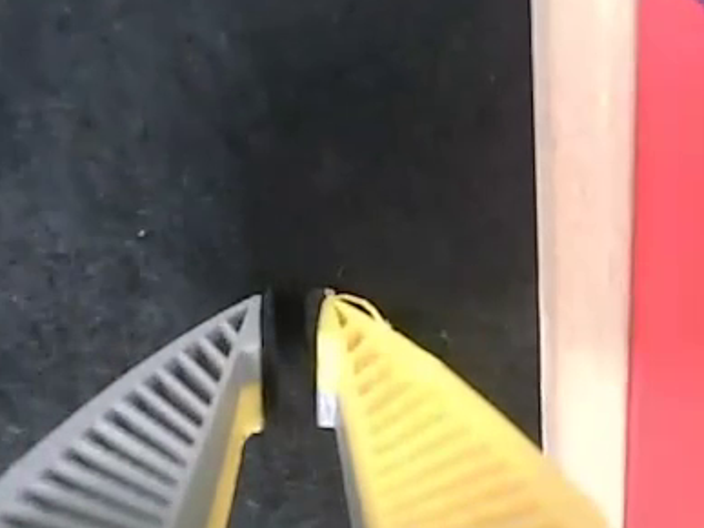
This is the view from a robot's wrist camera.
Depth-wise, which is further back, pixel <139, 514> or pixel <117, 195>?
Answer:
Pixel <117, 195> is further.
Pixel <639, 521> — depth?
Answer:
Depth: 14.0 cm.
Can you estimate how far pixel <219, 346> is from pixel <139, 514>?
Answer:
Approximately 3.3 cm.
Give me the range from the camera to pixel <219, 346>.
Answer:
Depth: 11.7 cm.
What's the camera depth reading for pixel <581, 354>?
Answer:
Looks like 12.7 cm.
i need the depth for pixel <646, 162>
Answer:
11.4 cm.
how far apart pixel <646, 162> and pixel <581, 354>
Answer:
Close to 3.1 cm.
